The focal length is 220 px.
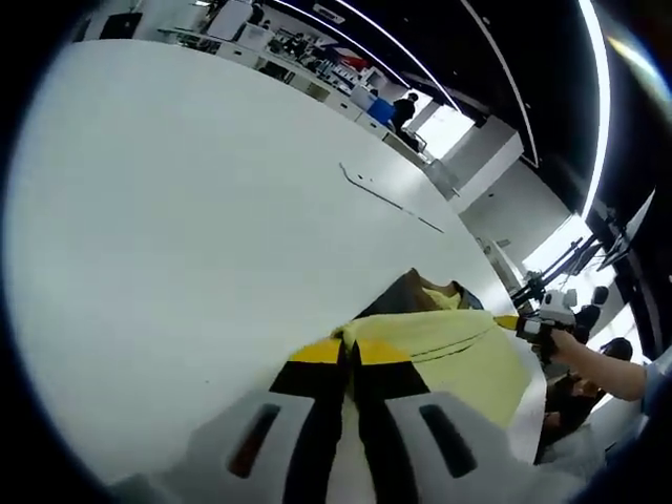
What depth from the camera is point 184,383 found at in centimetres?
6.2

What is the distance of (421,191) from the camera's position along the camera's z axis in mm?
655

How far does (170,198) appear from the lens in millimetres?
112

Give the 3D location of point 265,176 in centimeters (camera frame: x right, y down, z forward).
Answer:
(-7.8, -6.7, 19.6)

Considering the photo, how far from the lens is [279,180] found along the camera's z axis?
0.209m

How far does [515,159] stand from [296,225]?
16.858 ft

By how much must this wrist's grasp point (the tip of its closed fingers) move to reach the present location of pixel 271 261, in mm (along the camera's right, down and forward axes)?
(-47, -40, 15)

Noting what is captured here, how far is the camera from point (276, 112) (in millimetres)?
346

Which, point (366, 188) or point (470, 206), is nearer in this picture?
point (366, 188)

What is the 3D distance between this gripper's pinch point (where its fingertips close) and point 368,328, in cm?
2.1

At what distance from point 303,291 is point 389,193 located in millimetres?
309

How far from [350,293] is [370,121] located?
2.372m

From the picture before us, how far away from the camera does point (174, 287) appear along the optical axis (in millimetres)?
86

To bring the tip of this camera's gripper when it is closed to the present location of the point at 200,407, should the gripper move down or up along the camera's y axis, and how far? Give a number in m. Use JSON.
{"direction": "down", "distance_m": 0.018}

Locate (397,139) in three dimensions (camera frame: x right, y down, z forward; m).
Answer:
(0.613, -1.285, 2.377)

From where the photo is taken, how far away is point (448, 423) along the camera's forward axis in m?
0.045

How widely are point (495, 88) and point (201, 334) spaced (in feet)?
15.074

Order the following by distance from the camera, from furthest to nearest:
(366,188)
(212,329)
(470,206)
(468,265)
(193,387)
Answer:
1. (470,206)
2. (468,265)
3. (366,188)
4. (212,329)
5. (193,387)

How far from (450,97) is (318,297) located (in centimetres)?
626.3

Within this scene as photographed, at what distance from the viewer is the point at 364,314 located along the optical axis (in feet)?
0.510

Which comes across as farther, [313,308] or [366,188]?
[366,188]

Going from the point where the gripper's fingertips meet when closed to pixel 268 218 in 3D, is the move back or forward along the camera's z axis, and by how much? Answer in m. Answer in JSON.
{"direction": "forward", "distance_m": 0.039}

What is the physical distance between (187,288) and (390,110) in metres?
2.652

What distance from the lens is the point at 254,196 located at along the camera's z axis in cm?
16.9

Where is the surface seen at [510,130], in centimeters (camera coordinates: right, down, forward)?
(319.1, -224.7, 294.8)

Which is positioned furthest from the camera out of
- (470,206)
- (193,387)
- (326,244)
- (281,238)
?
(470,206)
